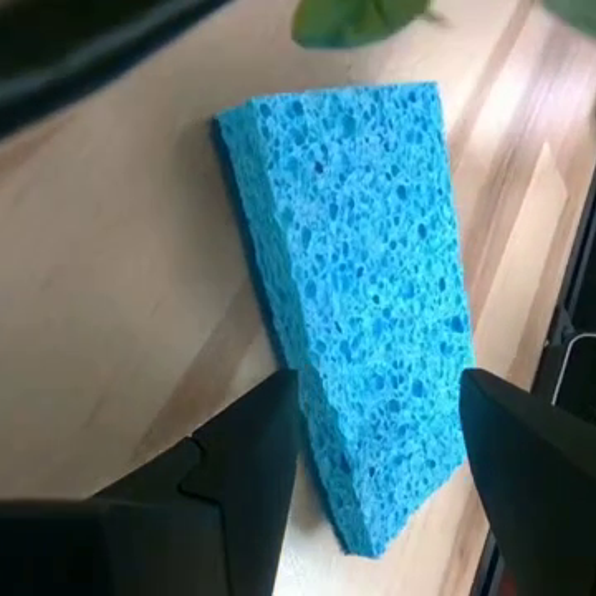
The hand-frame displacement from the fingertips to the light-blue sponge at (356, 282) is 0.5 cm left, 2.0 cm up and 1.6 cm forward.
